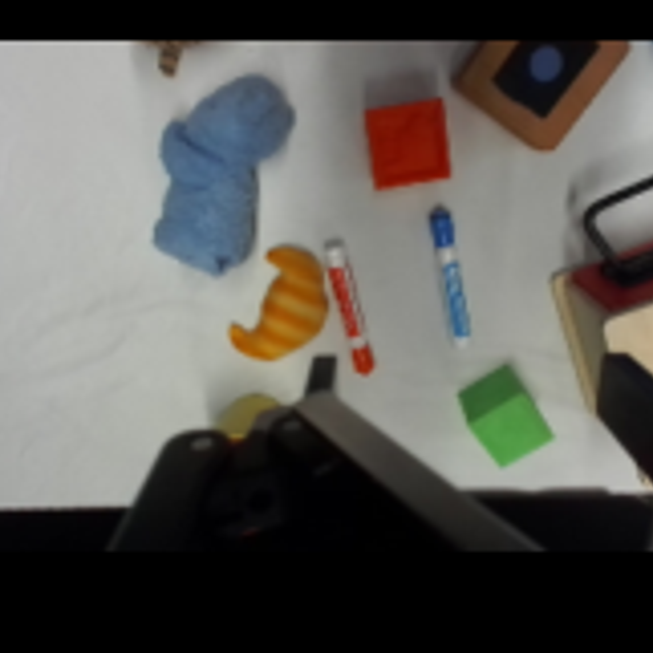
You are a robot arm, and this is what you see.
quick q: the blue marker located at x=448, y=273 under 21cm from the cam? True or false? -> False.
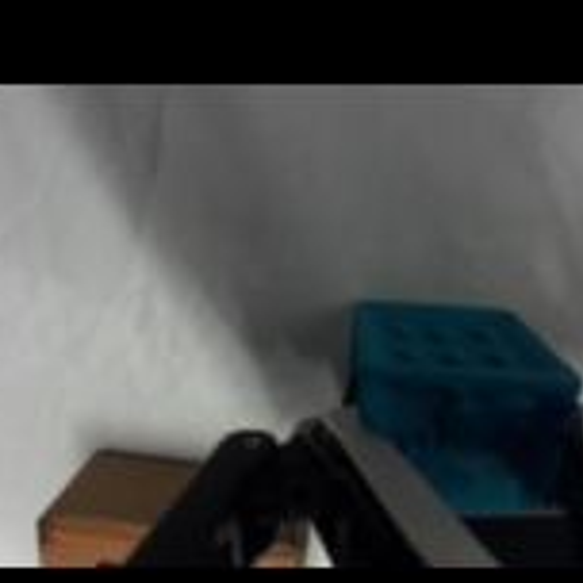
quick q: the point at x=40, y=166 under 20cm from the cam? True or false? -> True.
